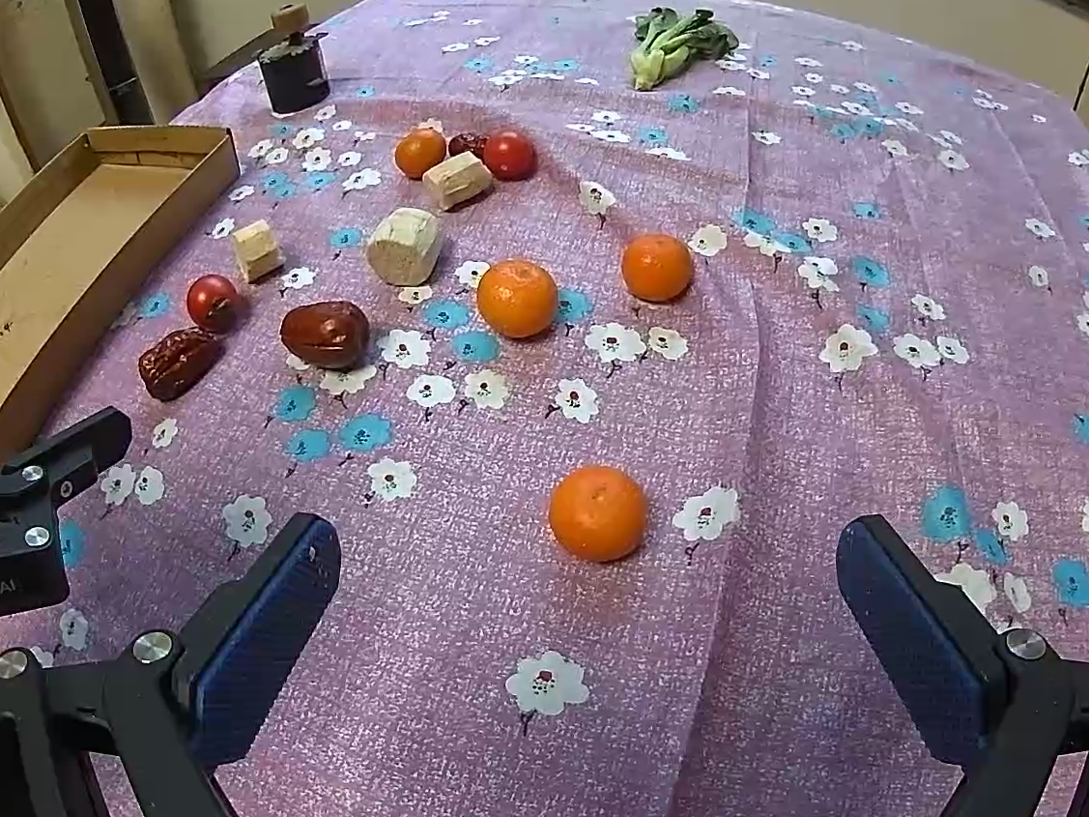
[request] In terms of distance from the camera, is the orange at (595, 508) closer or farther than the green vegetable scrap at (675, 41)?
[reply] closer
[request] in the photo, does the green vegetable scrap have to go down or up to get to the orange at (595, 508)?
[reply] down
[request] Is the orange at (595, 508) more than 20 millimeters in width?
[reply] Yes.
